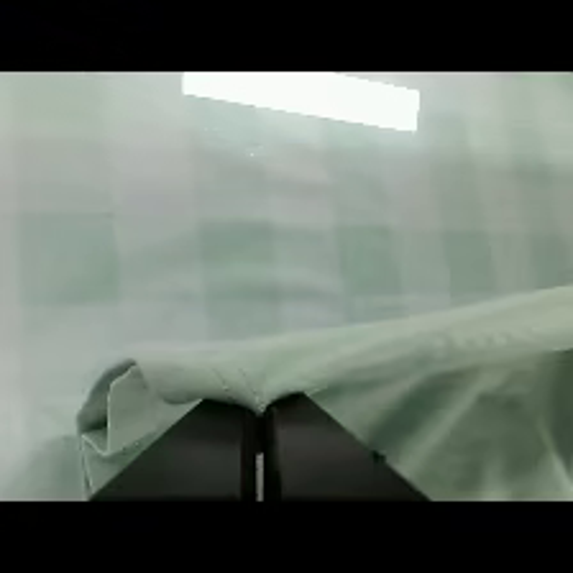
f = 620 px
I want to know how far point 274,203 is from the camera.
Around 30.6 centimetres.

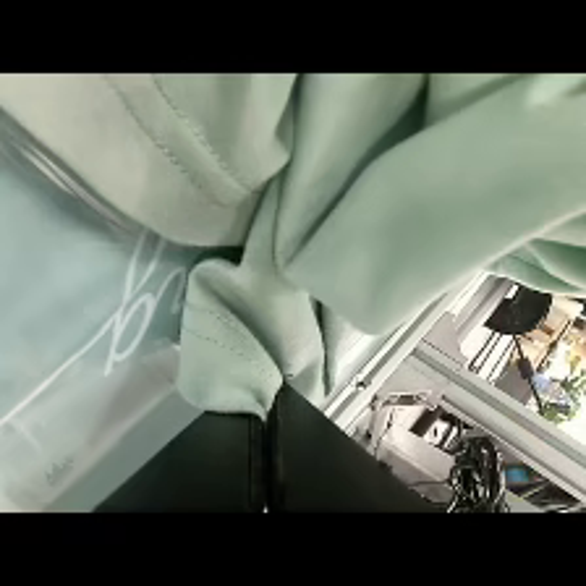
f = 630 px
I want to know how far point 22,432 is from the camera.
Around 14.2 centimetres.

